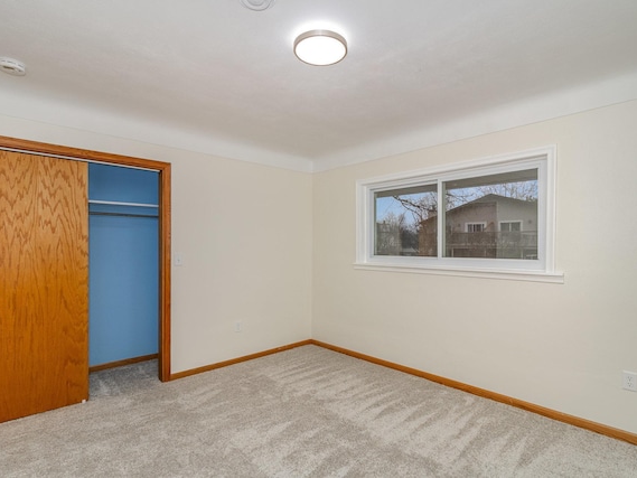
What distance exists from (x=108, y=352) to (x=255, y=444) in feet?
7.66

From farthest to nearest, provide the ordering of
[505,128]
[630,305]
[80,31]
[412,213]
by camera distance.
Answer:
[412,213] → [505,128] → [630,305] → [80,31]

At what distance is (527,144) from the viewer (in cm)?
274

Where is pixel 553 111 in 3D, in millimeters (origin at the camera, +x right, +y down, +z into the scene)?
(1740, -944, 2591)

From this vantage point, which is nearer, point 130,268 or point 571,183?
point 571,183

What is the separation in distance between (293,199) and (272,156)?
59cm

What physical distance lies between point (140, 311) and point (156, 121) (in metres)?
2.08

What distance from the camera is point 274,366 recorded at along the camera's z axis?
12.4 ft

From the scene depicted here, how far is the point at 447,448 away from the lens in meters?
2.24

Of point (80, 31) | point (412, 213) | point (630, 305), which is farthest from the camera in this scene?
point (412, 213)

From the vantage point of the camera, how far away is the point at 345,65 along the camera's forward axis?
2.20 m

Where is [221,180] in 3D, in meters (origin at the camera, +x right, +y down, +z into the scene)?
(-1.03, -0.62, 3.83)

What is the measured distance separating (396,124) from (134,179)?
283 centimetres

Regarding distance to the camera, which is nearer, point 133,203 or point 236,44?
point 236,44

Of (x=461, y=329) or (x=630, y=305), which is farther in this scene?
(x=461, y=329)

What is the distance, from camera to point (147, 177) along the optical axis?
4.03 m

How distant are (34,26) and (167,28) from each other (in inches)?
26.3

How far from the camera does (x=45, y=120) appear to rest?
111 inches

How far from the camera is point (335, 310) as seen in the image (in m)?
4.36

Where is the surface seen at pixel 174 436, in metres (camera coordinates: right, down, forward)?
(-0.97, 1.32, 2.43)

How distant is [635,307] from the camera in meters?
2.26

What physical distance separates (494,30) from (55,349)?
3693mm

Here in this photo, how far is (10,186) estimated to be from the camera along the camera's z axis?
2669 millimetres
